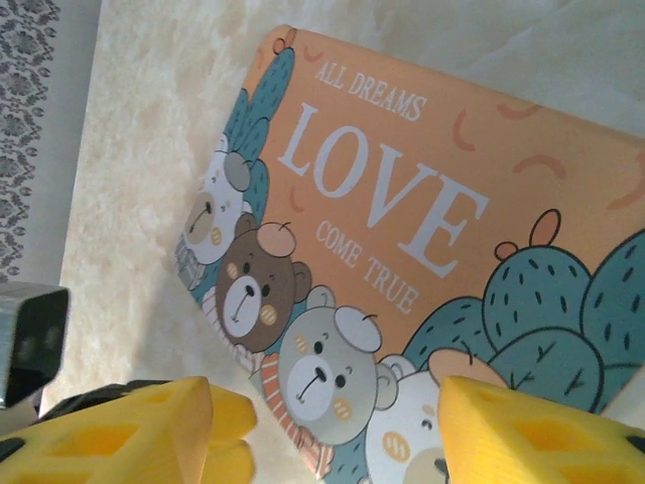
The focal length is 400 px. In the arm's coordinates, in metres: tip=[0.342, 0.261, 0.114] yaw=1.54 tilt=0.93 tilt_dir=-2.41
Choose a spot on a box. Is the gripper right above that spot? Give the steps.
Box: pixel (423, 201)
Spot straight below the gripper: (394, 380)
Error right in the picture ≈ 0.012 m
Error up in the picture ≈ 0.050 m
Picture right, in the arm's axes = (cos(yaw), sin(yaw)) = (cos(1.54), sin(1.54)) = (0.031, 1.000)
Picture up, in the arm's axes = (-sin(yaw), cos(yaw)) = (-1.000, 0.031)
Move = error right × picture right + error up × picture up = 0.012 × (0.031, 1.000) + 0.050 × (-1.000, 0.031) = (-0.050, 0.014) m
Goal = tip + move = (0.342, 0.261) + (-0.050, 0.014) = (0.292, 0.275) m
Length of the move = √((-0.050)² + 0.014²) = 0.052 m
Lined up (within 0.02 m)? 0.052 ≥ 0.02, so no
